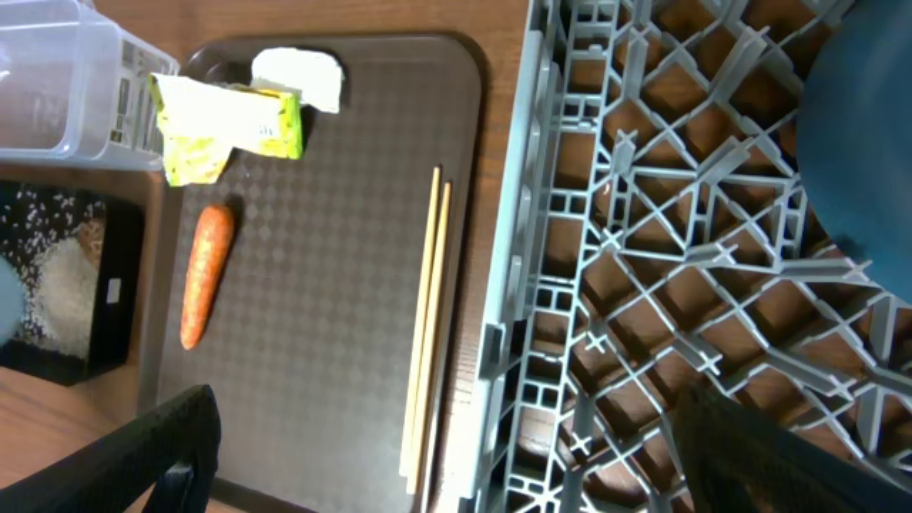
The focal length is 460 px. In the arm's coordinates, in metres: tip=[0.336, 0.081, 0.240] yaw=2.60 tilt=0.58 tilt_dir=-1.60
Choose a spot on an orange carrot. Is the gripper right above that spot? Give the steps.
Orange carrot: pixel (214, 235)
Spot straight below the gripper: (558, 327)
Offset right in the picture ≈ -0.287 m
Offset up in the picture ≈ 0.071 m
Picture right, in the arm's axes = (cos(yaw), sin(yaw)) = (cos(2.60), sin(2.60)) = (-0.857, 0.516)
Picture up, in the arm's axes = (-sin(yaw), cos(yaw)) = (-0.516, -0.857)
Move = offset right × picture right + offset up × picture up = -0.287 × (-0.857, 0.516) + 0.071 × (-0.516, -0.857) = (0.209, -0.209) m
Goal = tip + move = (0.336, 0.081) + (0.209, -0.209) = (0.545, -0.128) m
Distance to move = √(0.209² + (-0.209)²) = 0.296 m
Lined up (within 0.02 m)? 0.296 ≥ 0.02, so no
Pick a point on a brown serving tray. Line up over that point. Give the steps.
Brown serving tray: pixel (302, 355)
Spot straight below the gripper: (558, 327)
Offset right in the picture ≈ -0.214 m
Offset up in the picture ≈ -0.031 m
Picture right, in the arm's axes = (cos(yaw), sin(yaw)) = (cos(2.60), sin(2.60)) = (-0.857, 0.516)
Picture up, in the arm's axes = (-sin(yaw), cos(yaw)) = (-0.516, -0.857)
Move = offset right × picture right + offset up × picture up = -0.214 × (-0.857, 0.516) + (-0.031) × (-0.516, -0.857) = (0.199, -0.084) m
Goal = tip + move = (0.336, 0.081) + (0.199, -0.084) = (0.535, -0.003) m
Distance to move = √(0.199² + (-0.084)²) = 0.216 m
Lined up before moving (within 0.02 m)? 0.216 ≥ 0.02, so no
